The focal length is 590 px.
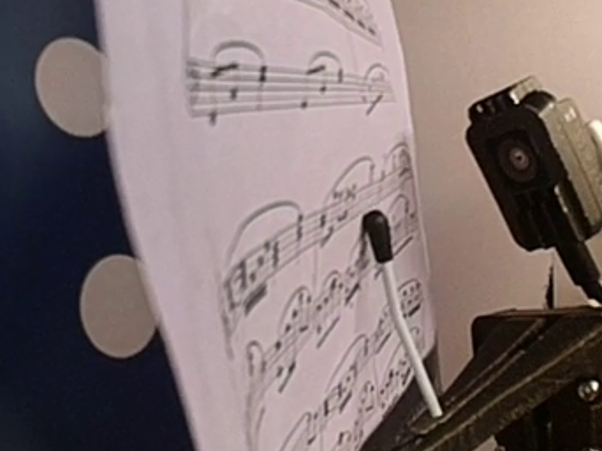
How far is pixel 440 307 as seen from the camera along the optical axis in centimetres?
64.0

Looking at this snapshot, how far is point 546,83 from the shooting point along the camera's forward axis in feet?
1.738

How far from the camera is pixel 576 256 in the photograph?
184 millimetres

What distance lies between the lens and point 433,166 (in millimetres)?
605

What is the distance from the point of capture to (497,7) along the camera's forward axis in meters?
0.530

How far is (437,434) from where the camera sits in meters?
0.149

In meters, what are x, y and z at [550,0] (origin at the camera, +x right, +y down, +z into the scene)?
(0.241, -0.210, 0.506)

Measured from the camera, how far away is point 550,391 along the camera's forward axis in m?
0.155

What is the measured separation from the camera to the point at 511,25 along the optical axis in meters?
0.529

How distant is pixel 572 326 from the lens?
165mm

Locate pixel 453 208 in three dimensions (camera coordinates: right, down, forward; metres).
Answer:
(0.160, -0.017, 0.608)
